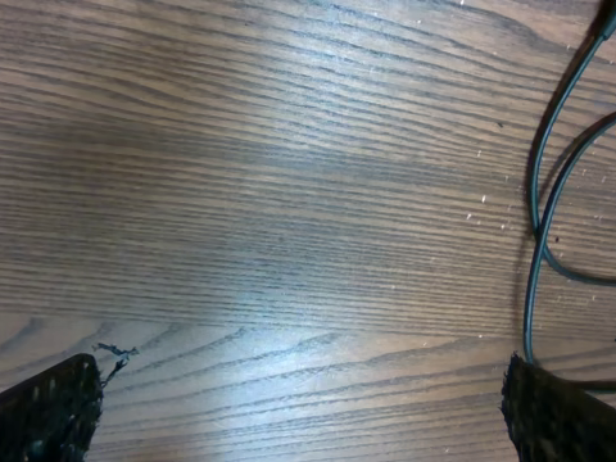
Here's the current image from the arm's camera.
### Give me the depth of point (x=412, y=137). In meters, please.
0.188 m from the camera.

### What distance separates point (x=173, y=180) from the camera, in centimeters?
17.9 cm, roughly.

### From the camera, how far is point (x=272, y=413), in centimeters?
22.9 cm from the camera.

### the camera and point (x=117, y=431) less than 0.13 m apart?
nope

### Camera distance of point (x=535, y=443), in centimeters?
Close to 8.3 cm.

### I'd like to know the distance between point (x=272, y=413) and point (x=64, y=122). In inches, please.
Straight line: 6.9 in.

